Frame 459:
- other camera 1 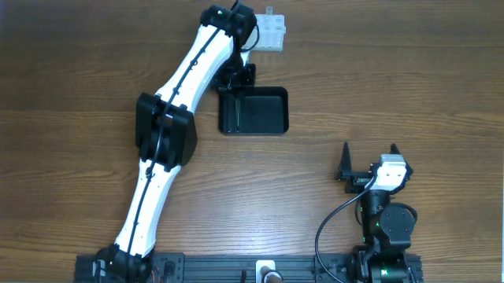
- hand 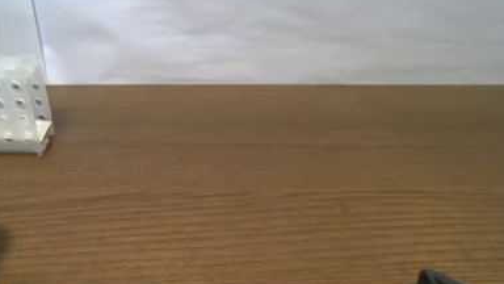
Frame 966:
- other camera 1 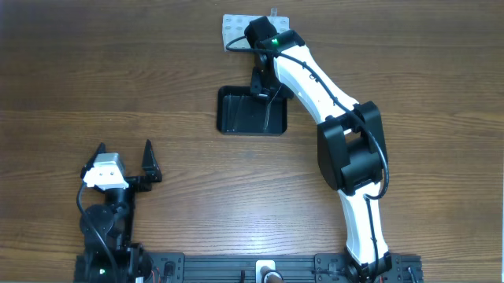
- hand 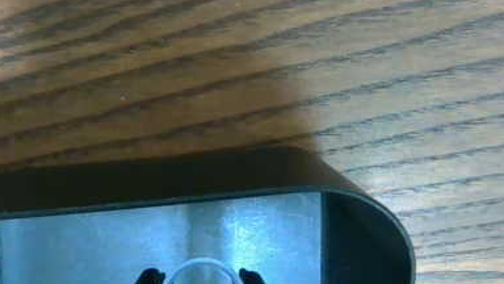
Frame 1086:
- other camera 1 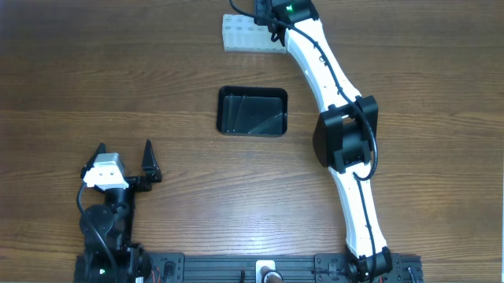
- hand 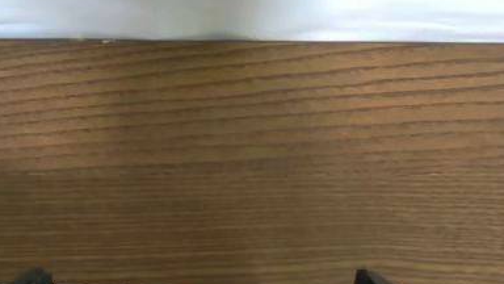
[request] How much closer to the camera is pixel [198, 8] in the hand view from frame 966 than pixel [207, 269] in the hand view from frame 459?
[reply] 21.1 cm
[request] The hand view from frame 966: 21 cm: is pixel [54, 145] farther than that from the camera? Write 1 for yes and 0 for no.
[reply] 0
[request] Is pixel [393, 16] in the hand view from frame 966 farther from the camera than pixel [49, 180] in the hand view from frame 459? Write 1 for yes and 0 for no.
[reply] 0
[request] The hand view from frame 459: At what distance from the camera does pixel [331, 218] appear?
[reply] approximately 39.2 cm
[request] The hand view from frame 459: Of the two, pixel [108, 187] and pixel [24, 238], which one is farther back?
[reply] pixel [108, 187]
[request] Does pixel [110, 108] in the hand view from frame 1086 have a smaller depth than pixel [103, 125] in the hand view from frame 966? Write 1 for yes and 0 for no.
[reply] 0
